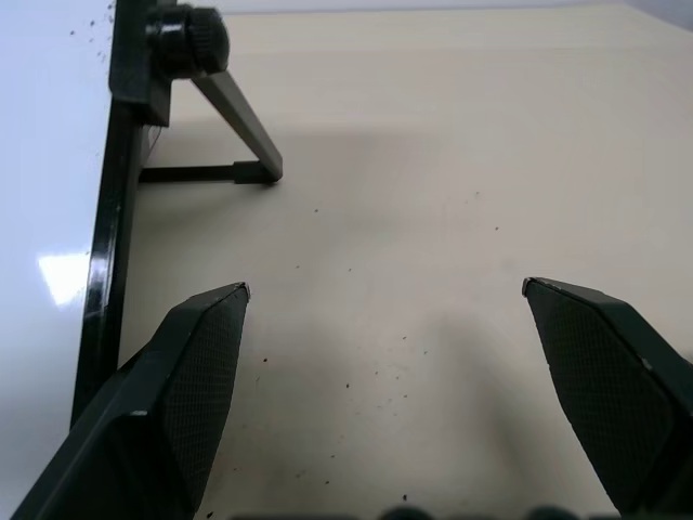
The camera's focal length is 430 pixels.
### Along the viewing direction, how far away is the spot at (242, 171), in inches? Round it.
8 in

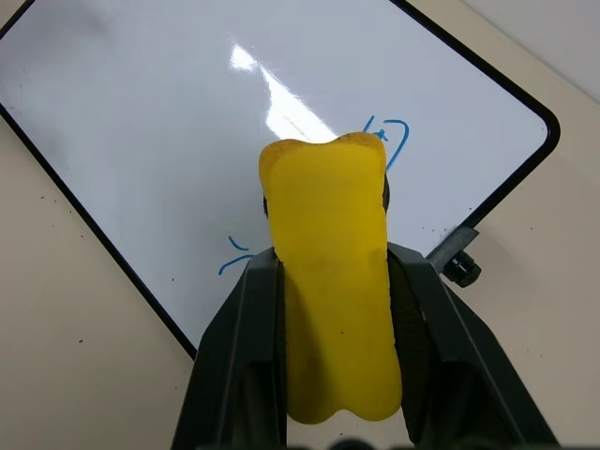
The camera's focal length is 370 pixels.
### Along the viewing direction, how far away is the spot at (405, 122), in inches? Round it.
6 in

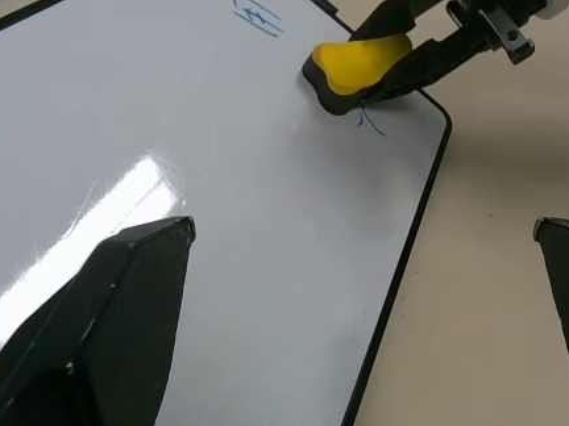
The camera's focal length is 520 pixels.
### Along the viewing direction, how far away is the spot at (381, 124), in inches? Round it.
12 in

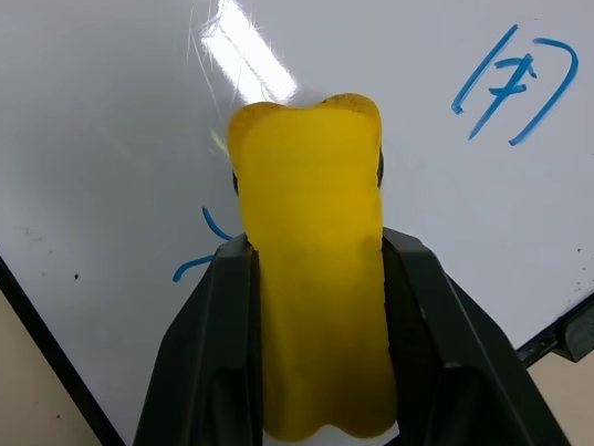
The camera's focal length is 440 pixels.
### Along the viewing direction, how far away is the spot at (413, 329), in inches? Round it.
3 in

